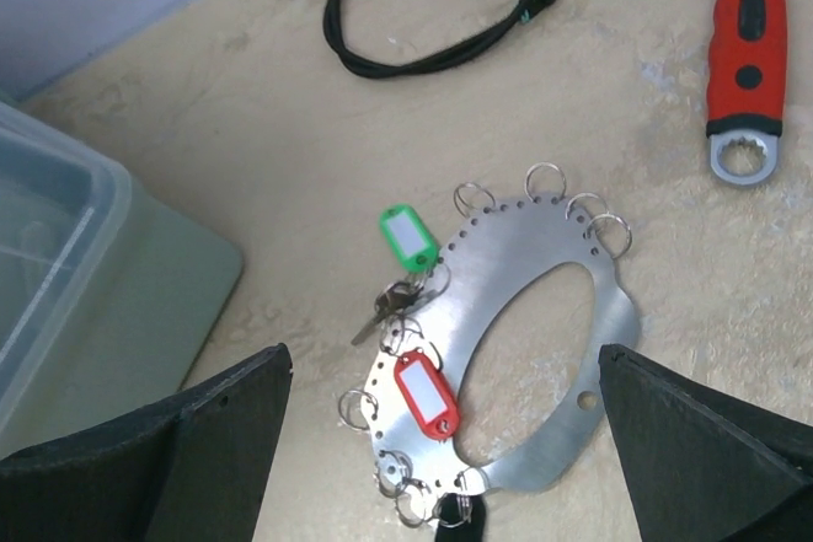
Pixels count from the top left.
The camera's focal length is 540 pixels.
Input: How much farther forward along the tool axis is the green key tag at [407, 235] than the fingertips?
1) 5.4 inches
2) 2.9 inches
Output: 1
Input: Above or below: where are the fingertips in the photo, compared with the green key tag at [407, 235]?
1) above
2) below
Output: 2
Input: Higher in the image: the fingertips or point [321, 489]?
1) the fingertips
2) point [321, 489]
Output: 1
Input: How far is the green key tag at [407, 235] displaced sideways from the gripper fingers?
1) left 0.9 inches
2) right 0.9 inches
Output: 1
